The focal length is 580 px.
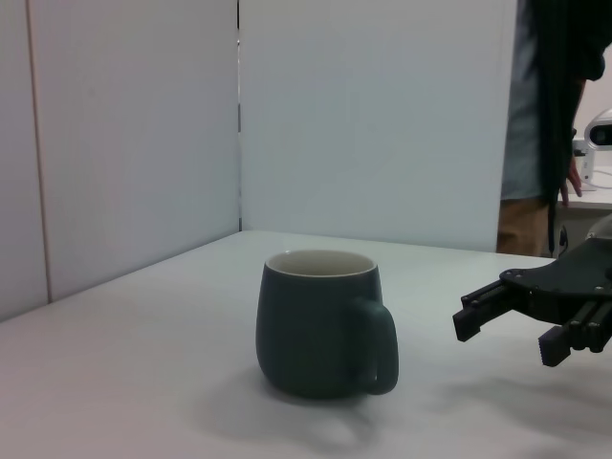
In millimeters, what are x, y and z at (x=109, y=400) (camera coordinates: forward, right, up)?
(398, -129, -114)

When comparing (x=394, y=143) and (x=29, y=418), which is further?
(x=394, y=143)

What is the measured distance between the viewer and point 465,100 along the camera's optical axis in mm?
816

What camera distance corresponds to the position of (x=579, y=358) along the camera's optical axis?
47.7 cm

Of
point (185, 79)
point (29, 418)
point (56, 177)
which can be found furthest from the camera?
point (185, 79)

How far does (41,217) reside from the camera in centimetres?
54.9

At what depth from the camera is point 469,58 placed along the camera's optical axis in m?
0.81

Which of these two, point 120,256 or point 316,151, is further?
point 316,151

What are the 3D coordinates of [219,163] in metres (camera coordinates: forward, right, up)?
(0.881, -0.121, 0.103)

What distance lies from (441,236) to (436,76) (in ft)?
0.75

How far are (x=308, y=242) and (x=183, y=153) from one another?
23.3 centimetres

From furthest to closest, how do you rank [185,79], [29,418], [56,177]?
[185,79] > [56,177] > [29,418]

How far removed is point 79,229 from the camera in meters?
0.60

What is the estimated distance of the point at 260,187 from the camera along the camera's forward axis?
0.95m

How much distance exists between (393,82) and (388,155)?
0.343 ft

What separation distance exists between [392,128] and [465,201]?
0.15 m

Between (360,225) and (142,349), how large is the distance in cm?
49.6

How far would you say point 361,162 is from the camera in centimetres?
88.6

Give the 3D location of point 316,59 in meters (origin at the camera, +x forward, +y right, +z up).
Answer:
(0.883, 0.025, 0.260)

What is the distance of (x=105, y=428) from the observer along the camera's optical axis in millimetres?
362

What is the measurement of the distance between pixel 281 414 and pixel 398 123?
0.57m

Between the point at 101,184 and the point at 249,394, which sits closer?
the point at 249,394

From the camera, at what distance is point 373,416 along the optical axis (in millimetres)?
383
